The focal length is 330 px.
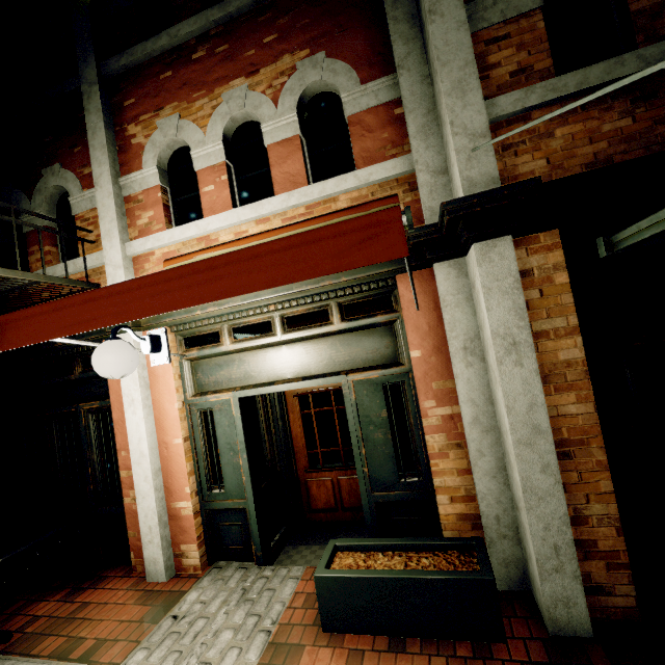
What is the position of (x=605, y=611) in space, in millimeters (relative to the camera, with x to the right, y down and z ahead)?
(2128, 2176, 2594)

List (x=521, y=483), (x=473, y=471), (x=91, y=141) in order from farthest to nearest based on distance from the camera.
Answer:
(x=91, y=141) → (x=473, y=471) → (x=521, y=483)

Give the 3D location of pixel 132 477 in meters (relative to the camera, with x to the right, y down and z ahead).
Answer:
(-2.64, 1.91, 4.38)

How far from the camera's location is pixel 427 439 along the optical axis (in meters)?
3.39

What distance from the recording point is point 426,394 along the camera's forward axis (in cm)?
340

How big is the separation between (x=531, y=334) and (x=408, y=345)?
115cm

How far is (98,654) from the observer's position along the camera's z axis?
3117 mm

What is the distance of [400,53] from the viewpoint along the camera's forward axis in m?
3.34

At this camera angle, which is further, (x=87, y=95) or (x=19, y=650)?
(x=87, y=95)

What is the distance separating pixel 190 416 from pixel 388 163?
151 inches

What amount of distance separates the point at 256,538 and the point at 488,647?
8.44 ft

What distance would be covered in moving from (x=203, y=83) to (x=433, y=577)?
18.9 feet

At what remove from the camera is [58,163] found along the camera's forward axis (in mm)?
4738

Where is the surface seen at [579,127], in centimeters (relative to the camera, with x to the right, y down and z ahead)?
(198, -165, 267)

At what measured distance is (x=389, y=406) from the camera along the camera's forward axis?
3.72 metres

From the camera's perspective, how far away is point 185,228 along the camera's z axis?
4098 mm

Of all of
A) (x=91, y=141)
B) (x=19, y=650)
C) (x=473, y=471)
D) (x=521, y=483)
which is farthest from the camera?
(x=91, y=141)

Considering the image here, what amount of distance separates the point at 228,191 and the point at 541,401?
12.9 feet

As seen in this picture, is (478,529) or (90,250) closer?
(478,529)

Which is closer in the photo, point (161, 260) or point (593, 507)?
point (593, 507)

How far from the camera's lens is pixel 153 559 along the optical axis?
161 inches

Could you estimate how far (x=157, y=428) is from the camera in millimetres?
4281

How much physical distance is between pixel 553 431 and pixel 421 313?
4.97ft
